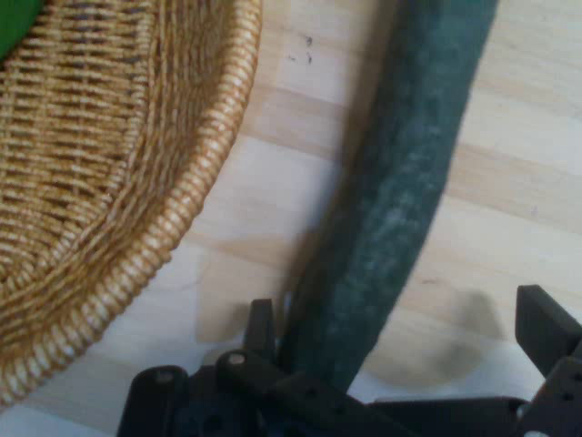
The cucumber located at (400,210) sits 0.175 meters from the camera.
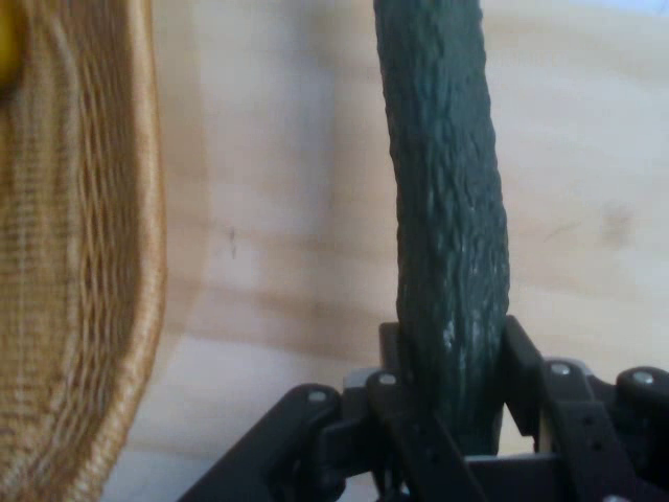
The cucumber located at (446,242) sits 0.159 meters from the camera.
